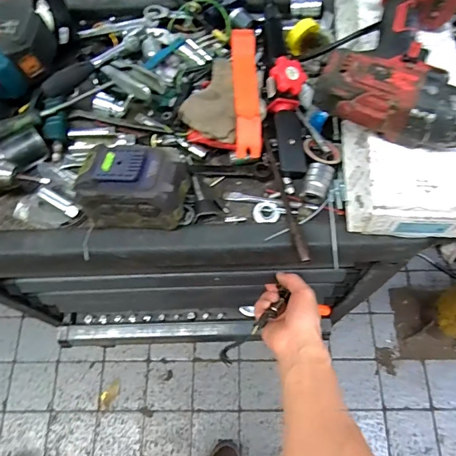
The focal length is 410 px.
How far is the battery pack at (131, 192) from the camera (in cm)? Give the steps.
Edge pixels: (73, 185), (190, 185)
True span across the line of sight: about 14.0 cm
Apparent span = 190 - 73 = 117 px
Depth = focal length * true span / apparent span = 410 * 14.0 / 117 = 49.1 cm
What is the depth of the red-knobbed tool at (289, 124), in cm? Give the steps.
Edge pixels: (286, 57), (287, 176)
True span across the line of sight: about 15.9 cm
Apparent span = sqrt((287 - 286)^2 + (176 - 57)^2) = 119 px
Depth = focal length * true span / apparent span = 410 * 15.9 / 119 = 54.8 cm
